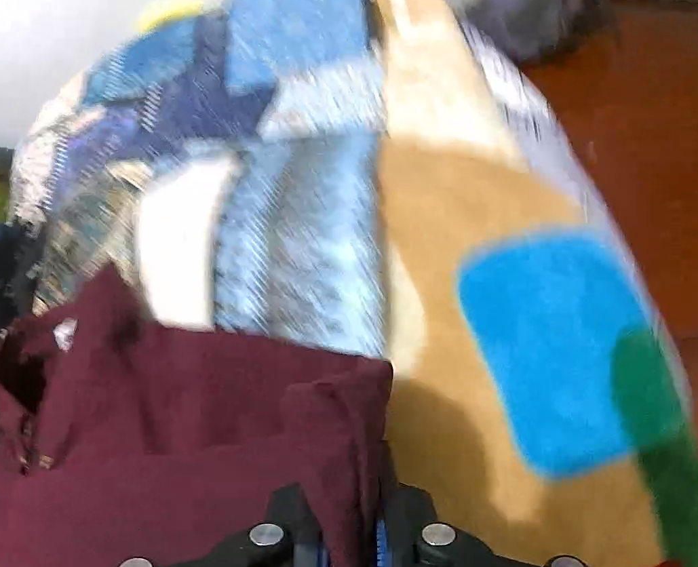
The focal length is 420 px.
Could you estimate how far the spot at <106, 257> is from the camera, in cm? 28.5 cm
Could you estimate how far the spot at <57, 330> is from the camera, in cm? 26.7 cm
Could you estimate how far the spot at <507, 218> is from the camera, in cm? 19.3 cm
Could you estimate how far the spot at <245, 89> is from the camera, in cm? 48.7 cm
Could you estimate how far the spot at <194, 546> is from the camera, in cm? 10.8 cm
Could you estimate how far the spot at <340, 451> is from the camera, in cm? 9.2 cm
